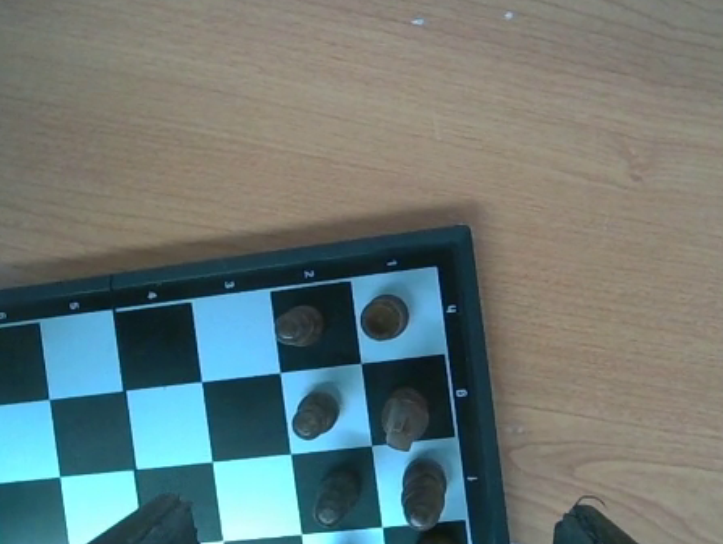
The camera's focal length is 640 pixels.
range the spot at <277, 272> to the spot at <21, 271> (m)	0.118
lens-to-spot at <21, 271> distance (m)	0.274
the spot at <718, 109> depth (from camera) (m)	0.243
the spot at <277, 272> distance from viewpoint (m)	0.244
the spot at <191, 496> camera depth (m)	0.245
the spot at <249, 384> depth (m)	0.244
